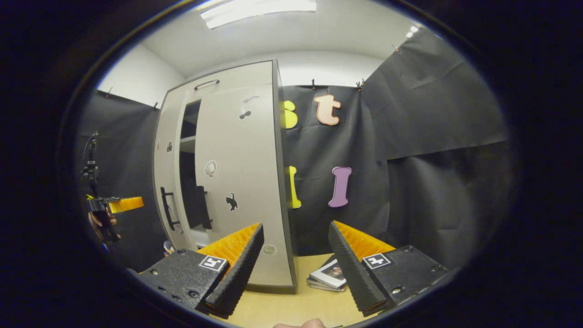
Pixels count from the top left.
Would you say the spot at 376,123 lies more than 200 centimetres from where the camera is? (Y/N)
N.
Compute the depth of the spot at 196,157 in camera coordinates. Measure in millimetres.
That's 378 millimetres.
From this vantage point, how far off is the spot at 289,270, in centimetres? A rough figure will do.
About 36 centimetres from the camera.
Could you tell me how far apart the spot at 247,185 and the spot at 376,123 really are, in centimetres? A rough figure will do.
They're about 87 centimetres apart.
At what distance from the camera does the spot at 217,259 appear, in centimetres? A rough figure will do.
Roughly 7 centimetres.
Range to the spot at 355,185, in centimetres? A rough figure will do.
It's 87 centimetres away.
